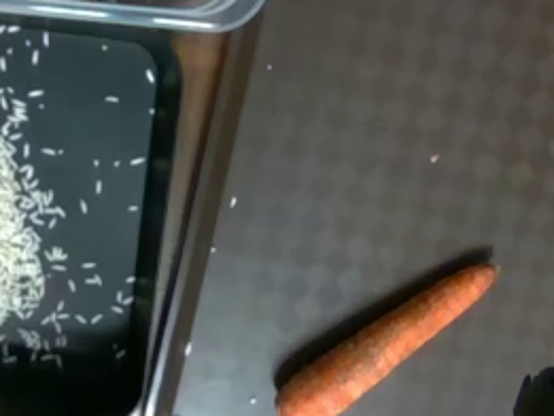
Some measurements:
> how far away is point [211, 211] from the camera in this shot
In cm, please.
Roughly 33.8 centimeters from the viewpoint.
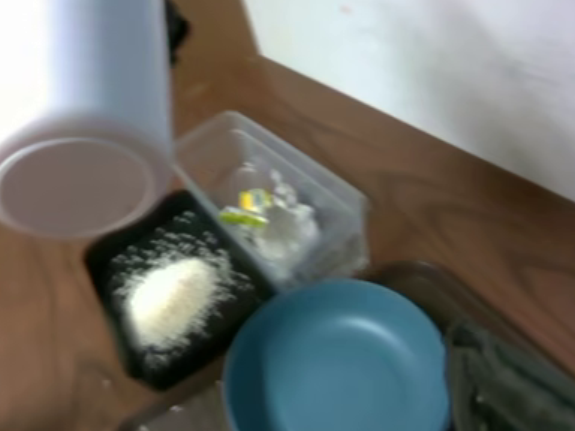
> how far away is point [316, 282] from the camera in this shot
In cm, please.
Roughly 54.9 centimeters from the viewpoint.
